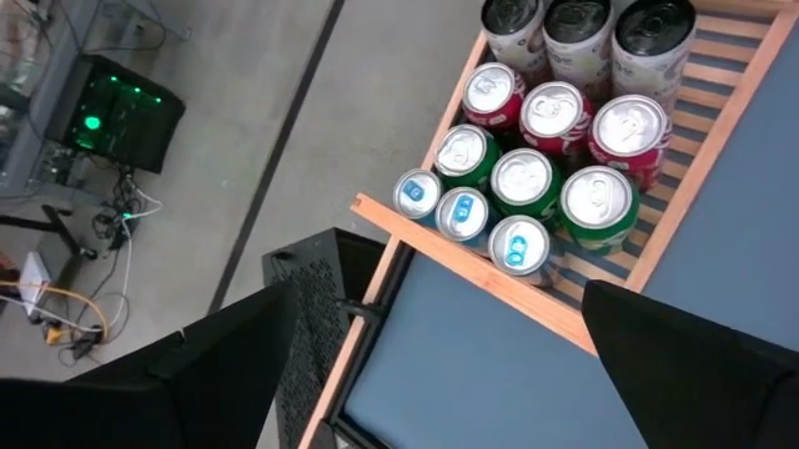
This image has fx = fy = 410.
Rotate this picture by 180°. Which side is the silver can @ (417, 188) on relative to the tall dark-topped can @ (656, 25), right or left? right
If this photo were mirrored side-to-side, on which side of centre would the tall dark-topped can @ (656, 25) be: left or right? left
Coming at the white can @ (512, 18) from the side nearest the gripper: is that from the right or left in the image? left
